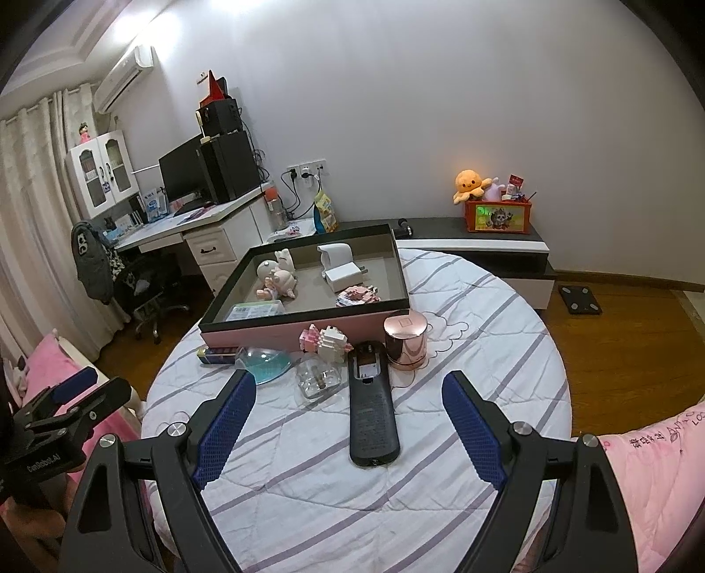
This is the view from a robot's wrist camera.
If a ripple spread out evenly in all directions from the camera, which object would it pass second, the orange plush or the black remote?
A: the black remote
B: the orange plush
-> B
If the picture were flipped upside down, would the orange plush be above the rose-gold cup?
A: no
B: yes
-> A
In a 1x2 grid whose cells are indexed by decreasing x, which cell contains the orange plush, column 1 or column 0?
A: column 1
B: column 0
-> B
